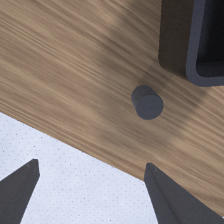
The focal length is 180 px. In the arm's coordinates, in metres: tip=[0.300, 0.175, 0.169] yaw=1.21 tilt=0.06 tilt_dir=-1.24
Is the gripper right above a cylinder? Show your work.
Cylinder: pixel (147, 102)
Going straight down, the gripper lands at: (99, 107)
Error right in the picture ≈ 0.049 m
Error up in the picture ≈ 0.022 m
Picture right, in the arm's axes = (cos(yaw), sin(yaw)) = (cos(1.21), sin(1.21)) = (0.353, 0.936)
Picture up, in the arm's axes = (-sin(yaw), cos(yaw)) = (-0.936, 0.353)
Move = error right · picture right + error up · picture up = 0.049 · (0.353, 0.936) + 0.022 · (-0.936, 0.353) = (-0.003, 0.054) m
New position = tip + move = (0.300, 0.175) + (-0.003, 0.054) = (0.297, 0.229) m
Length of the move = √((-0.003)² + 0.054²) = 0.054 m
Lined up (within 0.02 m)? 0.054 ≥ 0.02, so no
